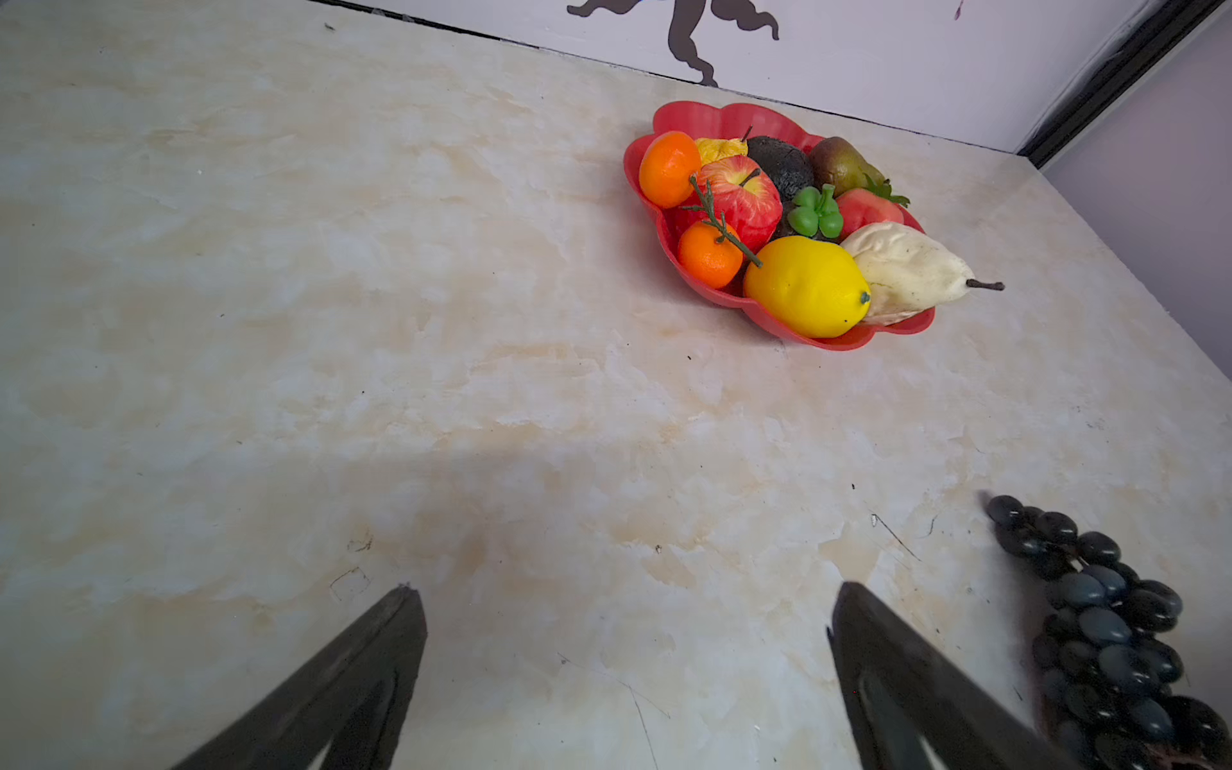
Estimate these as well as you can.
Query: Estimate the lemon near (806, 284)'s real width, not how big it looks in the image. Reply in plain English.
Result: The width of the lemon near (806, 284) is 0.072m.
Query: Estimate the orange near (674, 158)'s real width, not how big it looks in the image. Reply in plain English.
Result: The width of the orange near (674, 158) is 0.032m.
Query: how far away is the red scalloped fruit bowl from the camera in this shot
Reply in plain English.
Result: Measured from the camera, the red scalloped fruit bowl is 0.370m away.
